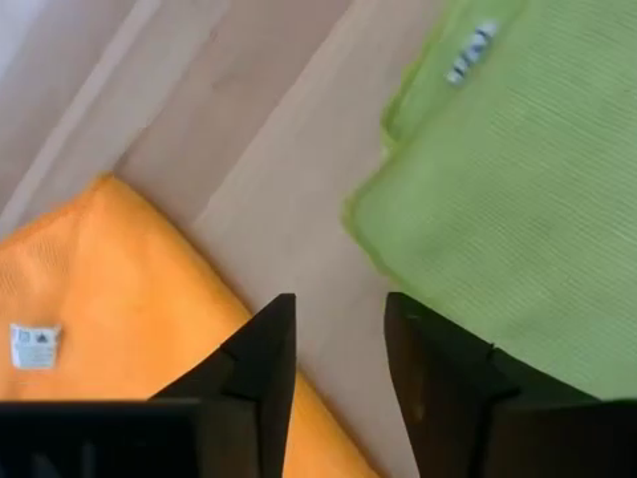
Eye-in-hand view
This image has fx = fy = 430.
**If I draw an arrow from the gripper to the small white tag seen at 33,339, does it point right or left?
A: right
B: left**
B

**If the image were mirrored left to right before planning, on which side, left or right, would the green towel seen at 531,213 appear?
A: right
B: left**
B

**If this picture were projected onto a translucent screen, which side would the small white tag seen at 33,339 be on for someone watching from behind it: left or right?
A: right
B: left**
A

